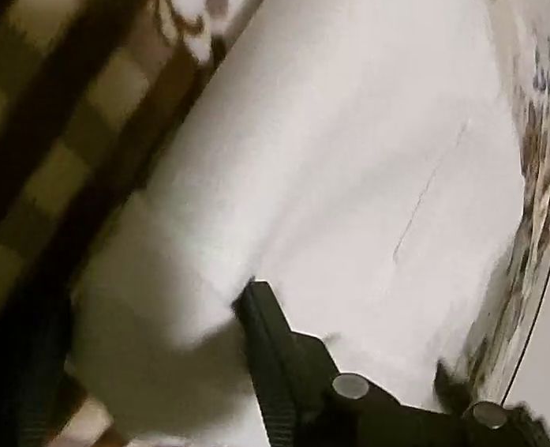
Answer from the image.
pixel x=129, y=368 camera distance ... 4.5 inches
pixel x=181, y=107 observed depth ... 5.5 inches
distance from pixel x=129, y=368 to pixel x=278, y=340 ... 1.6 inches
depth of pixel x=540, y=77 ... 19.8 inches
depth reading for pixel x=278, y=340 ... 4.0 inches
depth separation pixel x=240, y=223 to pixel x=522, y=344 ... 25.1 inches
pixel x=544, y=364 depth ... 30.9 inches
